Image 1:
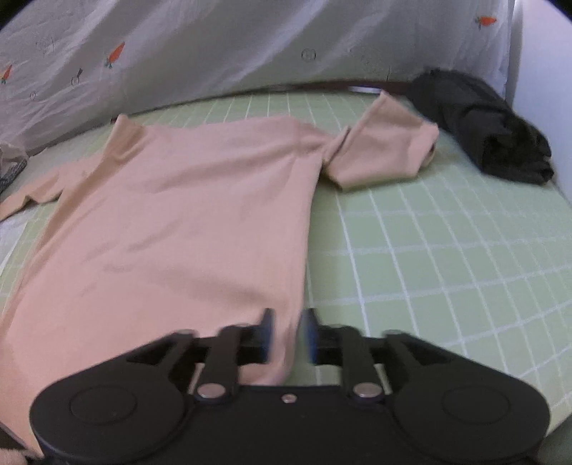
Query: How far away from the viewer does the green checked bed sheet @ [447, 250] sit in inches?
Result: 8.8 inches.
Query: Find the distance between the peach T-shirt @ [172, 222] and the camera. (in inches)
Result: 8.3 inches.
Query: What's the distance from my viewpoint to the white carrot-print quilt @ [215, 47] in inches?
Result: 16.1 inches.
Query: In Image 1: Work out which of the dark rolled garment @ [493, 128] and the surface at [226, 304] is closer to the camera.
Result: The surface at [226, 304].
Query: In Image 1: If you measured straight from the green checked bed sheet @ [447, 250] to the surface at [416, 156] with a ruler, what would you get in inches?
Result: 5.1 inches.
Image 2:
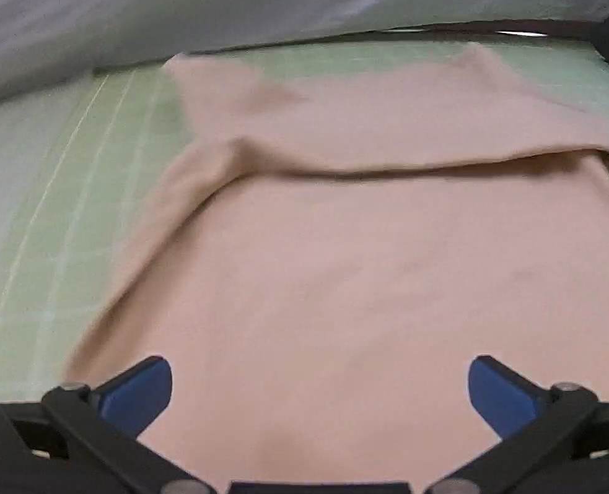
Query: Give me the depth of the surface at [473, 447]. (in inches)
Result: 6.2 inches.
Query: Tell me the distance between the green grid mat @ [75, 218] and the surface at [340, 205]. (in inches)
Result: 7.0 inches.
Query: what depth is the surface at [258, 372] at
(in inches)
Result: 7.6 inches.
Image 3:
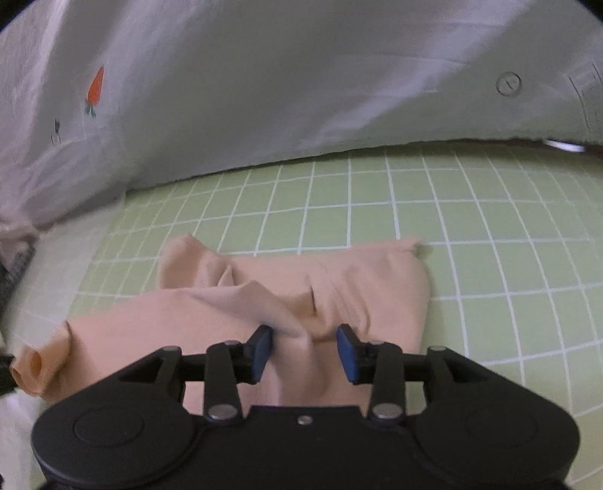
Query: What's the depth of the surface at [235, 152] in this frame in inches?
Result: 11.5 inches.
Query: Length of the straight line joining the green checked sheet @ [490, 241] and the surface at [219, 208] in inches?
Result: 10.0 inches.
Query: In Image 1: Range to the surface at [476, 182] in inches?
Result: 11.8 inches.
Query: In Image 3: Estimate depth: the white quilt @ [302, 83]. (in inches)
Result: 8.6 inches.
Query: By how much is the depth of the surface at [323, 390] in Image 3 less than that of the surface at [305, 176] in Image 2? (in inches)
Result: 6.7 inches.
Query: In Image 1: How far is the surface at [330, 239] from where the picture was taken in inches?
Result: 9.3 inches.
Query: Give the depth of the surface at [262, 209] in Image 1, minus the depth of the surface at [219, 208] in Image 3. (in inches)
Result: -2.6 inches.
